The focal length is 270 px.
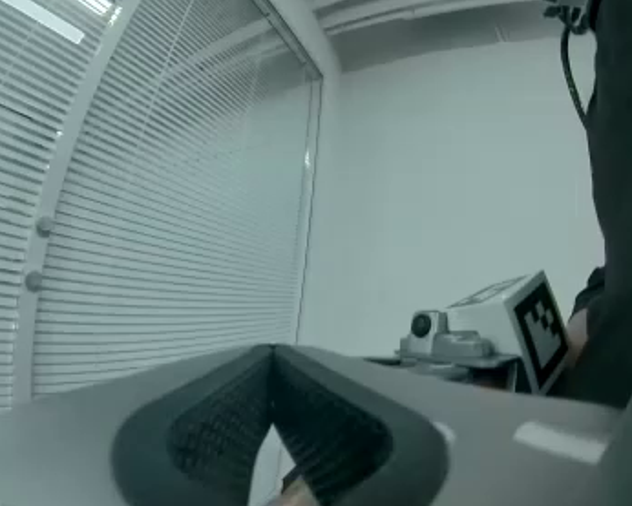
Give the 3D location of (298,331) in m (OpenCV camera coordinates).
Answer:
(-0.069, 0.336, 1.168)

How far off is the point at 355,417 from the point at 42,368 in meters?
0.56

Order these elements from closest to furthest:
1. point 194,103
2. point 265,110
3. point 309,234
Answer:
1. point 194,103
2. point 265,110
3. point 309,234

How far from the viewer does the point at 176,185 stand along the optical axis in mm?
609

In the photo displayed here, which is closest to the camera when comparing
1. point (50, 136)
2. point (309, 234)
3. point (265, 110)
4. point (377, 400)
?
point (377, 400)

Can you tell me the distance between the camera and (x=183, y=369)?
7.9 centimetres

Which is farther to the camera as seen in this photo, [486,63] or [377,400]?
[486,63]

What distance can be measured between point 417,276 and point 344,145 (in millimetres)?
782

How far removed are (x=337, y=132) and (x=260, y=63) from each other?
2.219 feet

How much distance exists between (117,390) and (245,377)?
0.132 ft

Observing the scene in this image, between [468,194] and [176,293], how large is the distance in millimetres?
1234

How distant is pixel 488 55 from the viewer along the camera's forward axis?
1.26 m

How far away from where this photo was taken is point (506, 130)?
1.17 metres

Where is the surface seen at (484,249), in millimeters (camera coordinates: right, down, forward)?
(725, -1, 1120)

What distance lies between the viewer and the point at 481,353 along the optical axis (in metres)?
0.17

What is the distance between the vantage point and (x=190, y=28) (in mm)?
577

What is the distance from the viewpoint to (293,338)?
115.0 centimetres

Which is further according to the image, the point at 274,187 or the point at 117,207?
the point at 274,187

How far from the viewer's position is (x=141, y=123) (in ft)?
1.65

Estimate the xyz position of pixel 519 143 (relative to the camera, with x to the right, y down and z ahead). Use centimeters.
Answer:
(100.4, -49.3, 114.1)

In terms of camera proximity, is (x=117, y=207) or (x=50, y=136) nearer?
(x=50, y=136)

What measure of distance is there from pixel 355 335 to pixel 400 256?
397mm

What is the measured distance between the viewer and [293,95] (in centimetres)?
108.8
